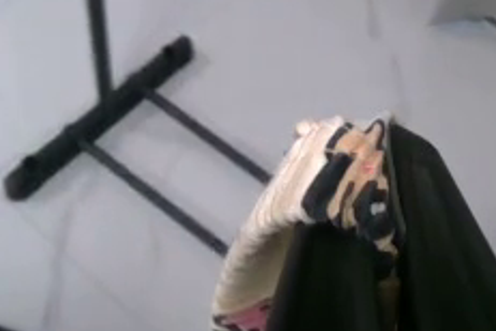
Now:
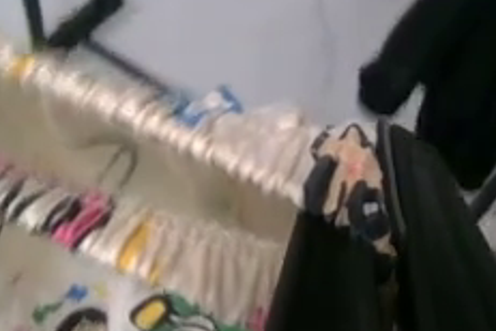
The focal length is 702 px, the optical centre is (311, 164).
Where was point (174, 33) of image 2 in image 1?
[243, 90]
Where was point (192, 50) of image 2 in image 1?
[260, 109]
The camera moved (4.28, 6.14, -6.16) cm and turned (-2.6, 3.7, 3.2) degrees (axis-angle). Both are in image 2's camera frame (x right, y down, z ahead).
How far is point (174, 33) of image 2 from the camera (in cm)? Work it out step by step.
In image 1: (243, 90)
Lens distortion: small
Corrected for the turn = (243, 90) rotated by (2.6, -3.7, -3.2) degrees = (191, 62)
Shift in y = 62 - 33 = 29 px
Pixels from centre = 62 - 164 = -102 px
Depth = (focal length * move down - pixels from centre * move ahead) / shift = (702 * 6.14 - (-102) * (-6.16)) / 29 = (4310.28 - 628.32) / 29 = 3681.96 / 29 = 127.0 cm
